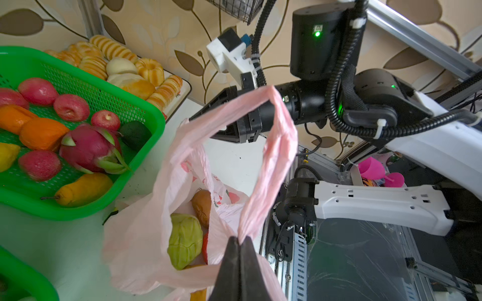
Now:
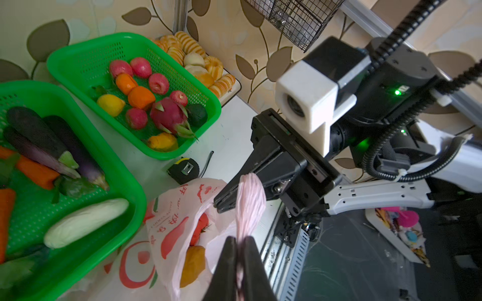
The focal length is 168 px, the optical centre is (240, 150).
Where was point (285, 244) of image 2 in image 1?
[281, 261]
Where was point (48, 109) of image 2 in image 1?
out of view
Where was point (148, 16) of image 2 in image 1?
[37, 21]
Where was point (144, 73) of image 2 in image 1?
[45, 99]
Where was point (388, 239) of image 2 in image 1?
hidden
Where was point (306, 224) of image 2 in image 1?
[299, 226]
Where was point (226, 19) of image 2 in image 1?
[149, 9]
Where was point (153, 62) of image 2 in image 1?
[58, 80]
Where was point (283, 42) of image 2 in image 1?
[224, 22]
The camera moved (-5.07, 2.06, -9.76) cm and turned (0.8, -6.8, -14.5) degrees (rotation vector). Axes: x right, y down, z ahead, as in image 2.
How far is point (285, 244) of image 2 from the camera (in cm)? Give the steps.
Same point in image 1: (281, 261)
Lens distortion: small, but non-square pixels can throw off triangulation
Estimated depth ≈ 49.6 cm
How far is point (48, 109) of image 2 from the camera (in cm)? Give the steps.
Same point in image 1: out of view, so can't triangulate
Estimated depth ≈ 37.3 cm
